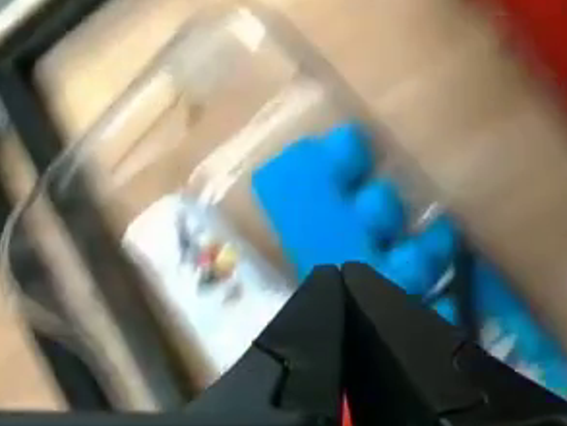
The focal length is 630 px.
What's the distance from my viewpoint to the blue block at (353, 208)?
roughly 12.5 in
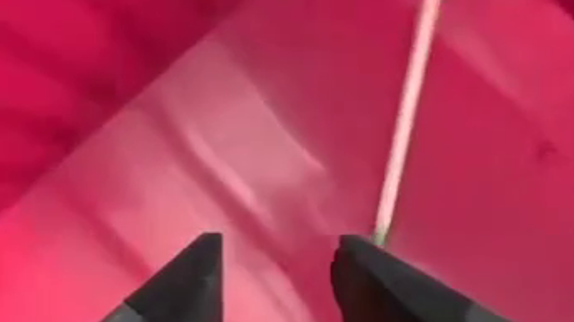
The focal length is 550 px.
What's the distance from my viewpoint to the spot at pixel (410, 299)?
roughly 3.0 in
